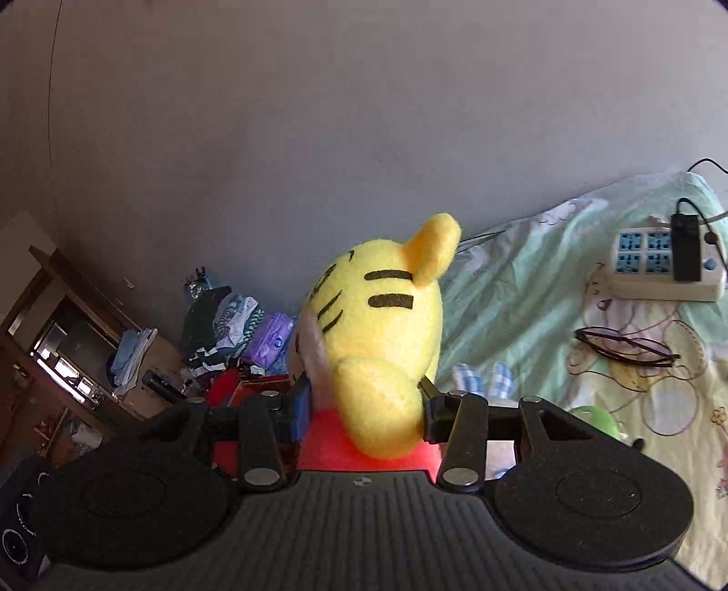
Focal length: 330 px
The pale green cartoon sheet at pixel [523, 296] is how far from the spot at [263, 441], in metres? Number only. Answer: 0.462
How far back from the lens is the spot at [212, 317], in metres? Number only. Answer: 0.906
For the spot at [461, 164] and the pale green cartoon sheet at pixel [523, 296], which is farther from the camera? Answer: spot at [461, 164]
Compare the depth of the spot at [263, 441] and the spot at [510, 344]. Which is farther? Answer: spot at [510, 344]
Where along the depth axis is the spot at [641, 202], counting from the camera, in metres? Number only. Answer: 0.378
